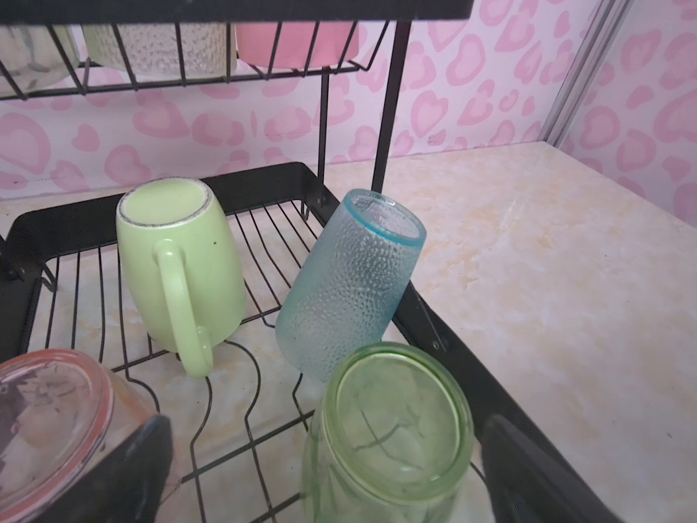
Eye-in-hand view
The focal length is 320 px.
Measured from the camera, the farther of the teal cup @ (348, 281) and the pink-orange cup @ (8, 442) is the teal cup.
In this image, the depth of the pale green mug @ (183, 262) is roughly 19.9 centimeters.
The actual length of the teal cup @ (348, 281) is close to 13.0 centimeters.
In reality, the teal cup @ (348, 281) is 6.9 centimeters wide.
